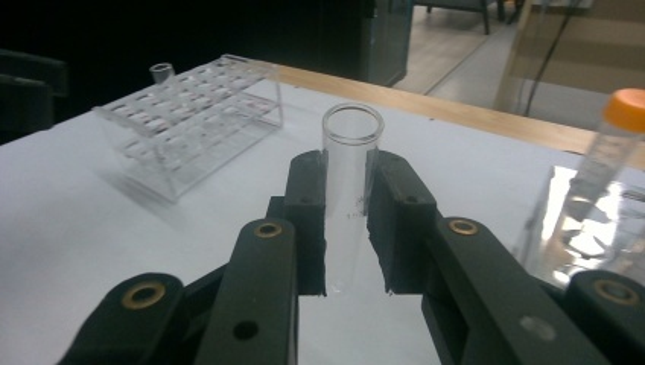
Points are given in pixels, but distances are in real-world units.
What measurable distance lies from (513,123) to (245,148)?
0.328 meters

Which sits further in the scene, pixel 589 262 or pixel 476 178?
pixel 476 178

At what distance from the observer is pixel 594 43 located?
1.108 m

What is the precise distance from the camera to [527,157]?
322 mm

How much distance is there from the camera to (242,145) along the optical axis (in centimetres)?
35.7

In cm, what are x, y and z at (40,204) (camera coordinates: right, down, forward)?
(-25.5, 2.0, 29.7)

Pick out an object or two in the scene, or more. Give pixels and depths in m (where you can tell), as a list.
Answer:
- clear rack (190, 114)
- orange-capped tube (612, 145): 0.152 m
- small tube (162, 72): 0.257 m

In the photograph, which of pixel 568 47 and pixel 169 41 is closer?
pixel 169 41

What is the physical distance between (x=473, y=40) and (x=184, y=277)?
314.6 centimetres

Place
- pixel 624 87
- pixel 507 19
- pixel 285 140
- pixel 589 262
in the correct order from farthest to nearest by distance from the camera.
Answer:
1. pixel 507 19
2. pixel 624 87
3. pixel 285 140
4. pixel 589 262

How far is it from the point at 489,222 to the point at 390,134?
0.149m

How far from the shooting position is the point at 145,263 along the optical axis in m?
0.241

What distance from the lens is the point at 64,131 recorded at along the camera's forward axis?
15.87 inches

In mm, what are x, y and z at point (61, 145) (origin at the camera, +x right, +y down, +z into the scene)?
(-300, -43, 378)

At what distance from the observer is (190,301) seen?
0.203ft

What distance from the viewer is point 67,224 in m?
0.276

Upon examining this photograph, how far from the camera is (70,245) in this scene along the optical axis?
10.13 inches

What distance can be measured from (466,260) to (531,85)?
1507 millimetres
